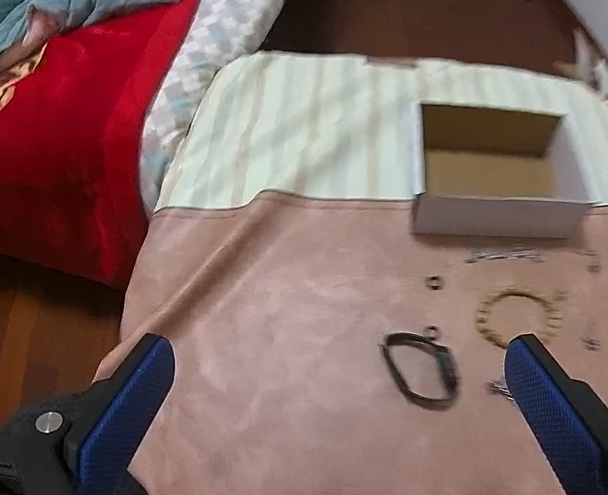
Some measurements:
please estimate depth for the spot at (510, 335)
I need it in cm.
33.3

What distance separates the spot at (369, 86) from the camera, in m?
0.494

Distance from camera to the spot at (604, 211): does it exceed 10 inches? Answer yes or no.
Yes

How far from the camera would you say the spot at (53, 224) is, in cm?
57.2

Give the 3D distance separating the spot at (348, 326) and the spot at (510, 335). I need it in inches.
6.0

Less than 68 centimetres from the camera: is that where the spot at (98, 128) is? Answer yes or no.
Yes

